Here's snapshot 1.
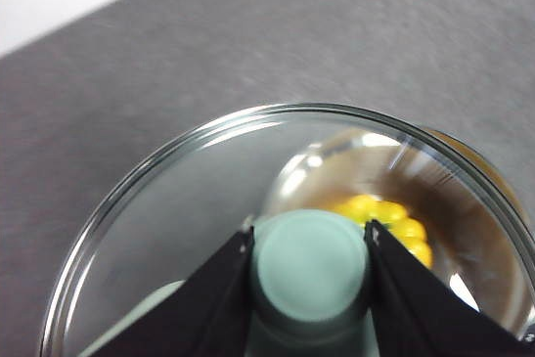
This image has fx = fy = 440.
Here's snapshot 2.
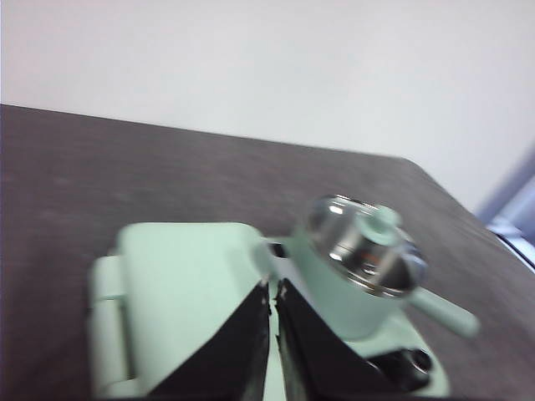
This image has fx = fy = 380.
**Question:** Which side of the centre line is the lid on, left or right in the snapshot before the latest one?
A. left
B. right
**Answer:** B

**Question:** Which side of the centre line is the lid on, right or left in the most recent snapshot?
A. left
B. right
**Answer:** B

